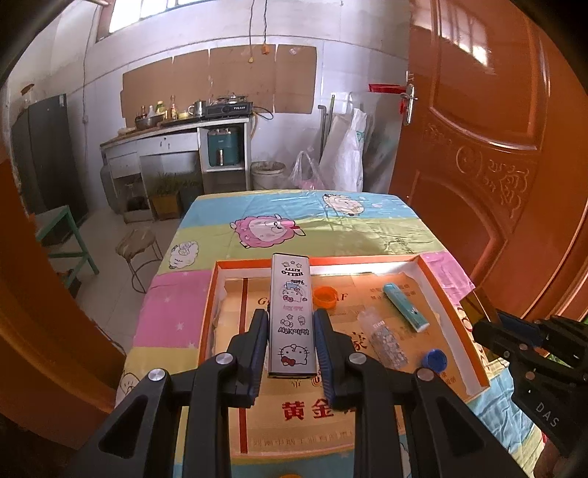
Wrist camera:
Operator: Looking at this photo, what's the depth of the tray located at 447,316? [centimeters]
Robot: ~23.8 cm
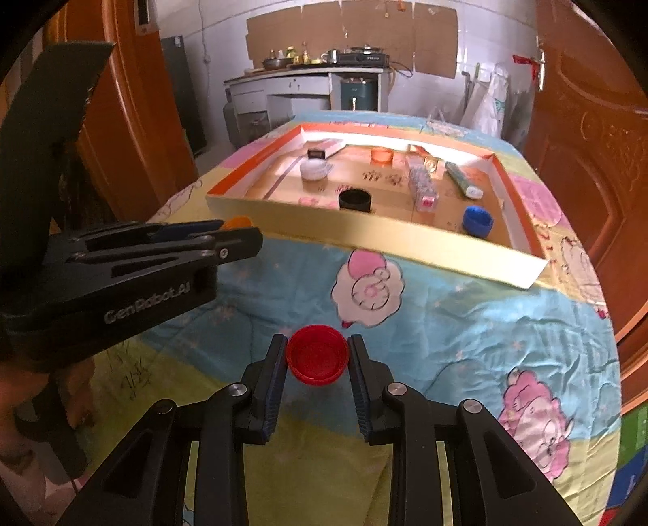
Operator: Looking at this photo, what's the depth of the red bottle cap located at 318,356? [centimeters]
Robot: ~11.6 cm
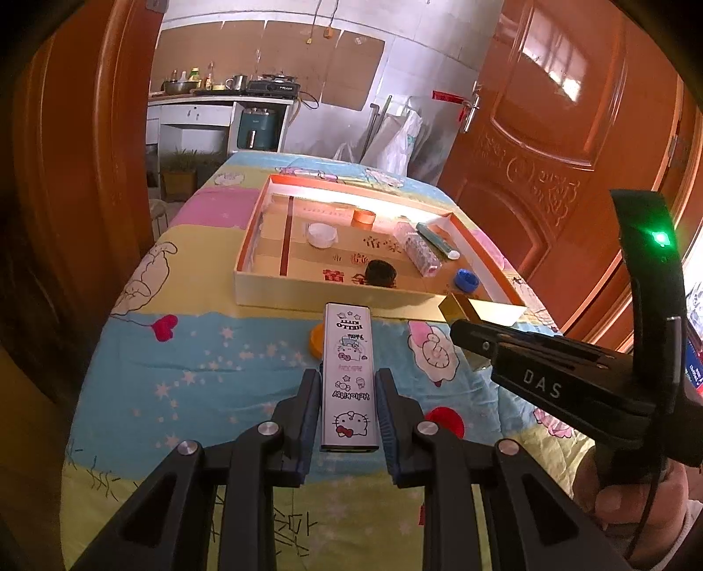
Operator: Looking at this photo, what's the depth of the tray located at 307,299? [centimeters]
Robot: ~20.7 cm
